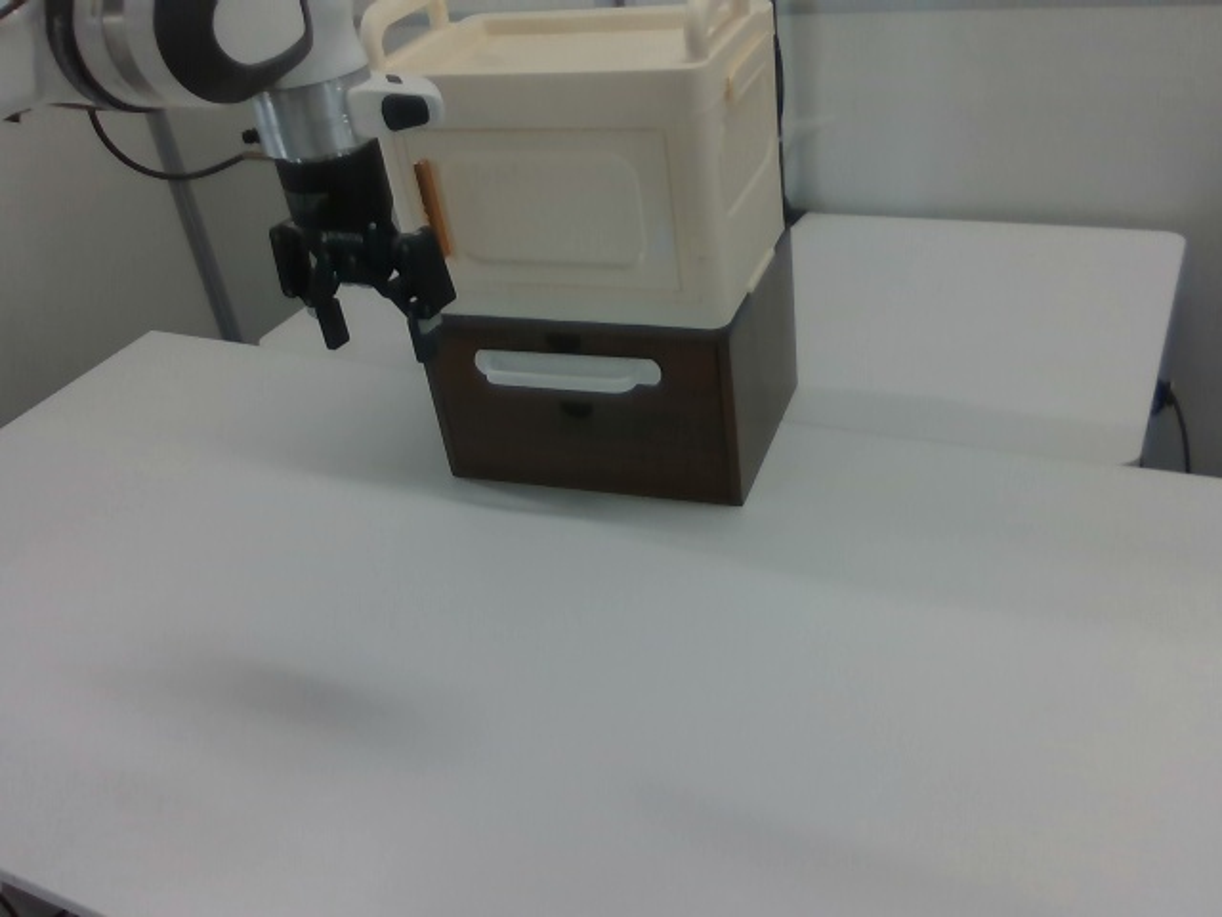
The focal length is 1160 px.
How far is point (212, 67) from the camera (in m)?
0.689
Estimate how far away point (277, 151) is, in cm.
80.3
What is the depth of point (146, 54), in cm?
68.3
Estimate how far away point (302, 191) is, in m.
0.821
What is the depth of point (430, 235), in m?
0.847
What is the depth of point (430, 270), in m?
0.848
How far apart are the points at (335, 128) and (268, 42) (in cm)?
9.1
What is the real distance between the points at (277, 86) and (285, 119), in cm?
2.3
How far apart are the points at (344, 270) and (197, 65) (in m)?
0.218
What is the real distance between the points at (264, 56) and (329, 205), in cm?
13.2
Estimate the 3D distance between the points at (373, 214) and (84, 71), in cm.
20.5
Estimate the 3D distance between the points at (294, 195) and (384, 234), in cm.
6.8
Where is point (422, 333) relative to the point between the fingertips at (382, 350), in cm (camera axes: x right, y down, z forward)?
3.9, -0.9, -4.2
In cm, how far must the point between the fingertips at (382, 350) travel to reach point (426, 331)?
6.2
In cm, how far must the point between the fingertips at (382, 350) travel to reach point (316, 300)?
6.4
